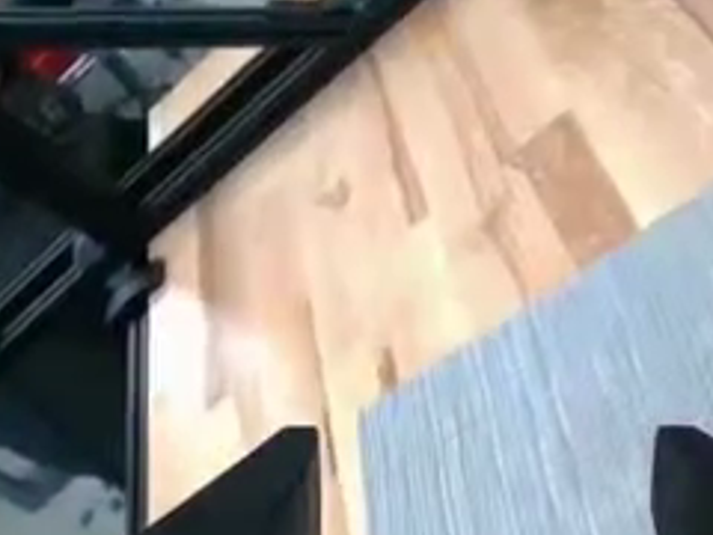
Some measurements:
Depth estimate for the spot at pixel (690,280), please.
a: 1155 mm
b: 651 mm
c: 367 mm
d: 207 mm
c: 367 mm
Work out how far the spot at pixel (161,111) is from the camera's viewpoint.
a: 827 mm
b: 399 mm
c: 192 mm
a: 827 mm
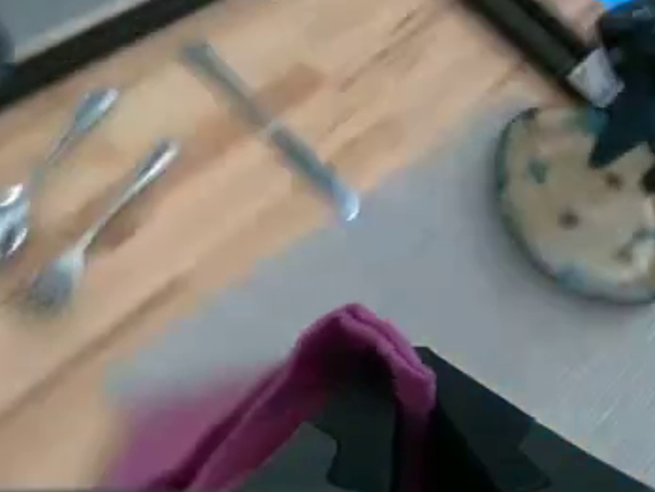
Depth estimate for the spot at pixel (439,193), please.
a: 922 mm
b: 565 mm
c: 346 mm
b: 565 mm
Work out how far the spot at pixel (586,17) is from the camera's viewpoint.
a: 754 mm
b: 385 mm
a: 754 mm
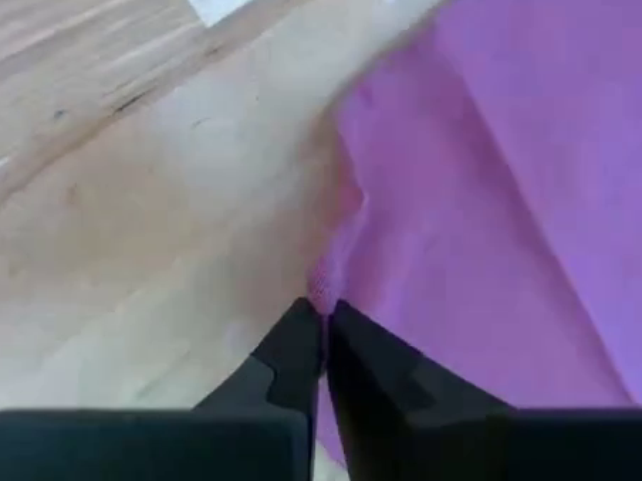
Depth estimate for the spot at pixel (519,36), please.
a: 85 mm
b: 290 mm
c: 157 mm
c: 157 mm
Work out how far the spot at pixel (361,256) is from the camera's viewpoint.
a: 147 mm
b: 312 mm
a: 147 mm
